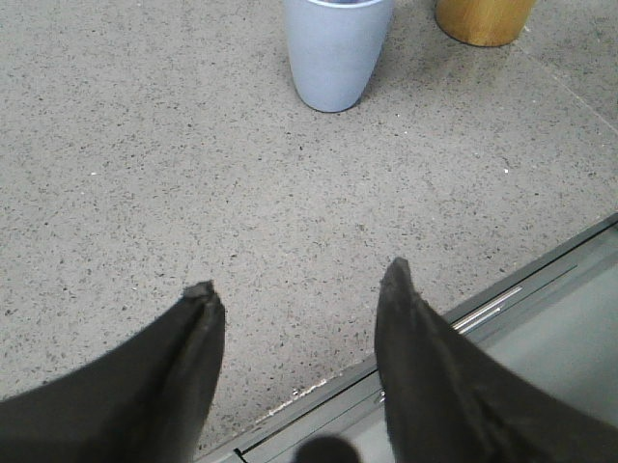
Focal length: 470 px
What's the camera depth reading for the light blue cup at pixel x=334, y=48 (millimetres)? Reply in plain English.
The camera is 322 millimeters from the light blue cup at pixel x=334, y=48.
